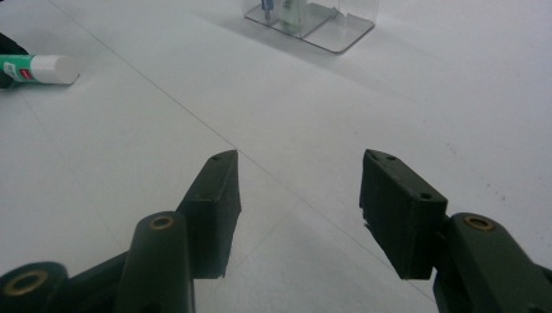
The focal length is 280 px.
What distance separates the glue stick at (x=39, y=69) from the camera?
260 mm

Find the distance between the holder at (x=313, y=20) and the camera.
237 mm

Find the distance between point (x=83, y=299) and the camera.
57 mm

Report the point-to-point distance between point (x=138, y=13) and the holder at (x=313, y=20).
229 mm

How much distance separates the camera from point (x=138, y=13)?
339 mm

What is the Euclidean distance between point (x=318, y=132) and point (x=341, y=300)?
105 mm

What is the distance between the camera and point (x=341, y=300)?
134 mm

